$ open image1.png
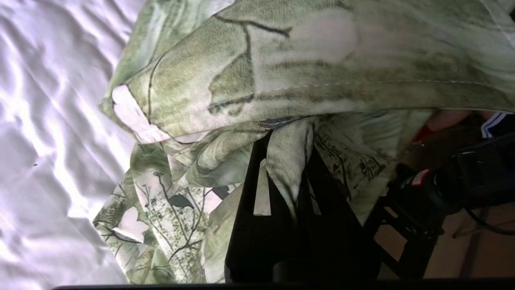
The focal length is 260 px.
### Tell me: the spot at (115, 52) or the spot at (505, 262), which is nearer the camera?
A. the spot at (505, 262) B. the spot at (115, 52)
B

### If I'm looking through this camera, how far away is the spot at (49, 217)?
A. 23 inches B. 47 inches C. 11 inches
C

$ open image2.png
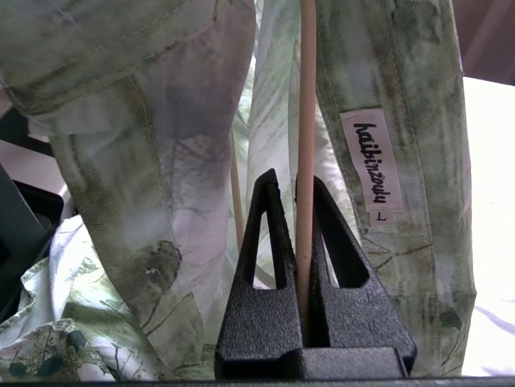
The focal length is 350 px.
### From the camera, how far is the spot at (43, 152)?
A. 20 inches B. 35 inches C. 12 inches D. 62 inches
A

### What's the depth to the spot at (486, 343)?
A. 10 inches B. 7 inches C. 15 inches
C

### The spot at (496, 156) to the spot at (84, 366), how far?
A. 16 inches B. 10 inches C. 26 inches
C

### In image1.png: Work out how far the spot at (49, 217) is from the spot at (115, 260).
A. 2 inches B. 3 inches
B

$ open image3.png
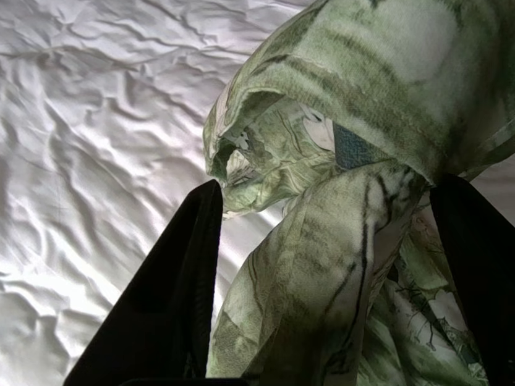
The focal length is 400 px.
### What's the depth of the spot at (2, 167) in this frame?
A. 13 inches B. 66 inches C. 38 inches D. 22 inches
D

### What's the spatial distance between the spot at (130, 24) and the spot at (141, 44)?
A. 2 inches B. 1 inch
A

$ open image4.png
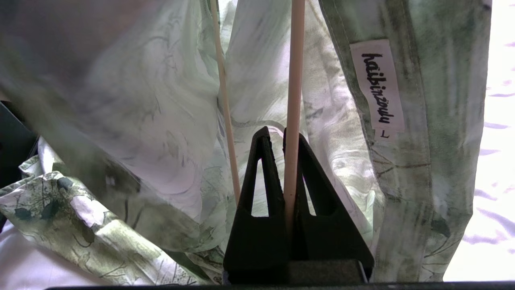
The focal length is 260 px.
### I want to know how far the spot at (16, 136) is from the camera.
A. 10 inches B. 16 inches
B

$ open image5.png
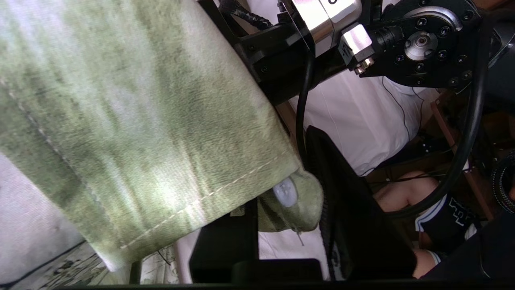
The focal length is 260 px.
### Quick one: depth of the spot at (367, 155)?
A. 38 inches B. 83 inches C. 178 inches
A

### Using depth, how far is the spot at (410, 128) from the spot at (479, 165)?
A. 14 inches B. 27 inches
A

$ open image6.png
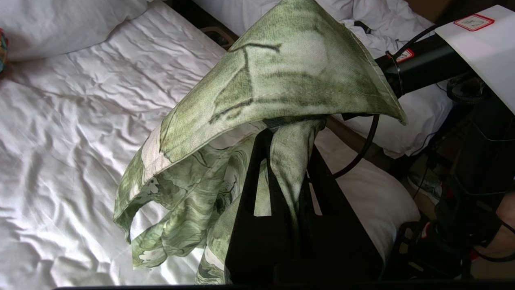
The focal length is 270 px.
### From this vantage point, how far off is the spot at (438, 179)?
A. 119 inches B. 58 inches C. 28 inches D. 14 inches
B

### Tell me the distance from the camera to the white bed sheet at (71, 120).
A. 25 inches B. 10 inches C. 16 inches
A

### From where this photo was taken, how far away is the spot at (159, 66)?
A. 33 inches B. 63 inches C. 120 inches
A

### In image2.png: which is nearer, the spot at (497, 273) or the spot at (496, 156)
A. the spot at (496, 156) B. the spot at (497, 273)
B

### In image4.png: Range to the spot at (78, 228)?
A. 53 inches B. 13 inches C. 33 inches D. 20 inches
B

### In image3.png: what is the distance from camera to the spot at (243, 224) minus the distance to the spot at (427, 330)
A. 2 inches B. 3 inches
B

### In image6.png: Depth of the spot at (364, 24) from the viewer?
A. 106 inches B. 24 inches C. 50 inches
C

